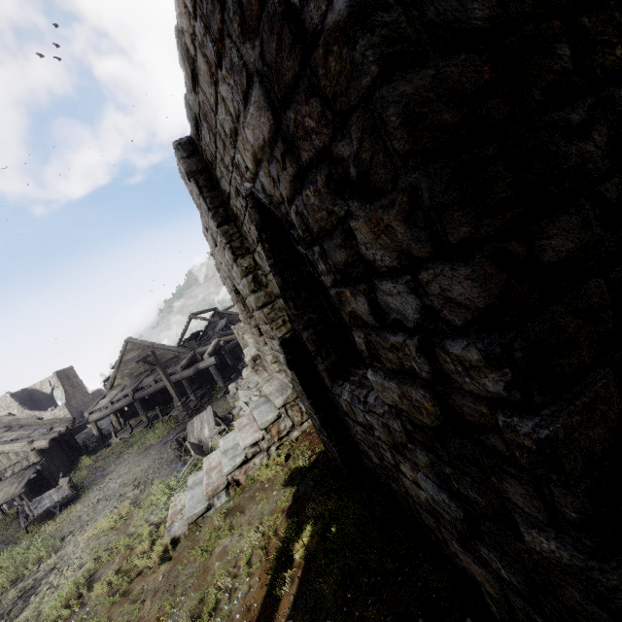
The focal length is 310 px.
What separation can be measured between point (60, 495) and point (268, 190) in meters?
19.4

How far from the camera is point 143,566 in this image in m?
8.03

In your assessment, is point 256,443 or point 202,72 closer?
point 202,72

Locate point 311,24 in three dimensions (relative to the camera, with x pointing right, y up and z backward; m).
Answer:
(0.00, 1.10, -1.19)

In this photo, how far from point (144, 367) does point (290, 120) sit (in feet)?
89.1

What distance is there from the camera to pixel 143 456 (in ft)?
54.9

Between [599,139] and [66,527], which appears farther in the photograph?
[66,527]

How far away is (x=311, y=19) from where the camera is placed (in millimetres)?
1183

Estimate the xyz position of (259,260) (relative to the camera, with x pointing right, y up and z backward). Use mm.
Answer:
(-942, 907, -5637)

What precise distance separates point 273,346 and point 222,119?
4.30 m

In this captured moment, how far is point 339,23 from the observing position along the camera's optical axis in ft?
3.54

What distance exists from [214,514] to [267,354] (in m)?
5.18

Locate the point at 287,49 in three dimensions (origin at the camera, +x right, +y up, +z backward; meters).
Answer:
(-0.11, 1.17, -1.39)

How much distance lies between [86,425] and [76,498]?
25.1 m

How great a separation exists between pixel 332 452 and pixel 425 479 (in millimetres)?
4407

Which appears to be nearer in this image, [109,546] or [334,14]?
[334,14]

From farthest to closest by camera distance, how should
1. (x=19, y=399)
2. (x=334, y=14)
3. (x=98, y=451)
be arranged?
(x=19, y=399)
(x=98, y=451)
(x=334, y=14)

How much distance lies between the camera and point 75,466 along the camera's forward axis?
68.4 ft

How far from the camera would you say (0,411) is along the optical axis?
35.2m

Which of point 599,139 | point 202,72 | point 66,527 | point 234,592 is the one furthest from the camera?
point 66,527

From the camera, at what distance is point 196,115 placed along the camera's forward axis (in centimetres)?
458

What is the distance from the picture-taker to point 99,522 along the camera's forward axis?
1156cm

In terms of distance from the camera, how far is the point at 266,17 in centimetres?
141
